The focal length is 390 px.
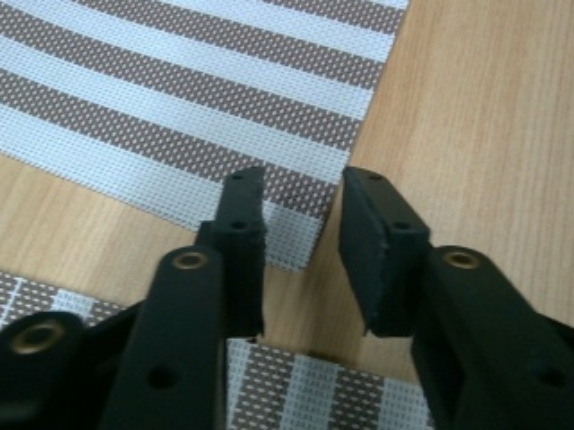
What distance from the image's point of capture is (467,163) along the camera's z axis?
4.59 inches

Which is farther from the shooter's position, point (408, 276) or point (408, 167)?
point (408, 167)

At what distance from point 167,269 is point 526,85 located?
123 millimetres

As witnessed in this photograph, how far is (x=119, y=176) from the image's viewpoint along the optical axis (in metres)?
0.12

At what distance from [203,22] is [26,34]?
2.52 inches

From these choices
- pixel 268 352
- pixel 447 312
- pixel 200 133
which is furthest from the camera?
pixel 200 133

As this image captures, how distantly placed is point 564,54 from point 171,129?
130 millimetres

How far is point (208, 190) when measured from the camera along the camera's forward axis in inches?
4.55

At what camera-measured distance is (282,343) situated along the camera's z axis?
10.2 centimetres

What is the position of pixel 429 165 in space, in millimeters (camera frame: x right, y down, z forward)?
(42, -15, 117)

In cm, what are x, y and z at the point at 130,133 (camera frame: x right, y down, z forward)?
(-5.0, -2.6, 12.2)

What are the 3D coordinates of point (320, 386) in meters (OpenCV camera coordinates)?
(0.008, 0.043, 0.098)

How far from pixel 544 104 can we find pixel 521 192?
32 mm

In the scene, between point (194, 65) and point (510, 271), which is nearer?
point (510, 271)

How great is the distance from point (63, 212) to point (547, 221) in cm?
14.1

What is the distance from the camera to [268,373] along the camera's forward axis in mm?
99

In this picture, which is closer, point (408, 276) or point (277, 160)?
point (408, 276)

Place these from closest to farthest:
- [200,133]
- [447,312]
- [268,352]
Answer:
[447,312] → [268,352] → [200,133]

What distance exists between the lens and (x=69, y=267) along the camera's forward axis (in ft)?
0.36

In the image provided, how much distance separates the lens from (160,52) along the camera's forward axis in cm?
13.2

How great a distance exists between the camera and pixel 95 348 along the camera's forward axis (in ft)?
0.21

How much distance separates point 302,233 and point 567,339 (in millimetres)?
64

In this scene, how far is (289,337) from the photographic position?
0.10 meters
